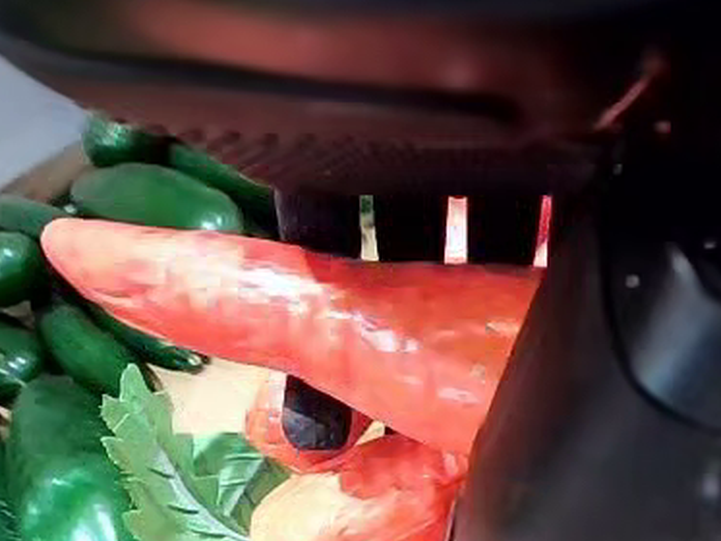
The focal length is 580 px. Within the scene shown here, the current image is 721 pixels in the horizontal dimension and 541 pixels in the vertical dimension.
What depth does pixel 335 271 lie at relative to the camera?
0.326 ft

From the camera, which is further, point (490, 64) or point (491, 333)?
point (491, 333)

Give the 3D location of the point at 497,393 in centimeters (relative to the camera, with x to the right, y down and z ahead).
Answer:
(1.6, 1.4, 6.6)

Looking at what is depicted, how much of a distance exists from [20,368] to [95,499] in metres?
0.146

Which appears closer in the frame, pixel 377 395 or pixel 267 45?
pixel 267 45

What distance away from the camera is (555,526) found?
5.6 centimetres

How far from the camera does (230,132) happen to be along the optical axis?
0.219 feet

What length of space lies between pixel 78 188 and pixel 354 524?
36.2 cm

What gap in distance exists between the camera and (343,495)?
0.116m

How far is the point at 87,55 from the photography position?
0.056 metres

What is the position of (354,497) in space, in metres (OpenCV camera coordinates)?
(-0.001, 0.045, 0.115)

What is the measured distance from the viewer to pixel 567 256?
5.7 centimetres

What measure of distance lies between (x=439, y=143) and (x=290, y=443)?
7.8 centimetres

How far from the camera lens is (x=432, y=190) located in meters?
0.078

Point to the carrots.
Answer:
(306, 308)

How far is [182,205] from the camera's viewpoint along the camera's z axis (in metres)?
0.363

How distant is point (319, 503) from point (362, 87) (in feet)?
0.297

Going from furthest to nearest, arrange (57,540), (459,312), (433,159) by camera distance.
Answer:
(57,540) > (459,312) > (433,159)
